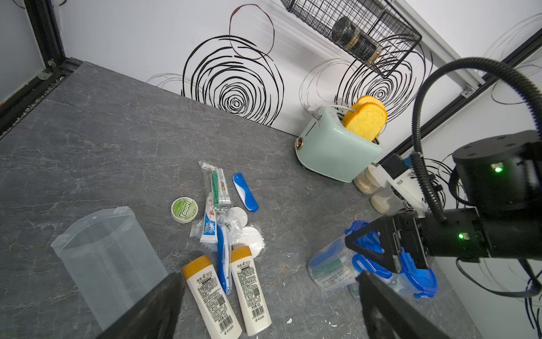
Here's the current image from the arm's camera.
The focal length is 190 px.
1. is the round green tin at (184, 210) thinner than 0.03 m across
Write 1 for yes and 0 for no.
0
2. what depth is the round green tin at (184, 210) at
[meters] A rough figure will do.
0.35 m
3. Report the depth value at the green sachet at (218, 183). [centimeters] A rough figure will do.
40 cm
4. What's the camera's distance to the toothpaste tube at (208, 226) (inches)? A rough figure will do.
13 in
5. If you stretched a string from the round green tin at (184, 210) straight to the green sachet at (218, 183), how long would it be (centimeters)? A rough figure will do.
8 cm
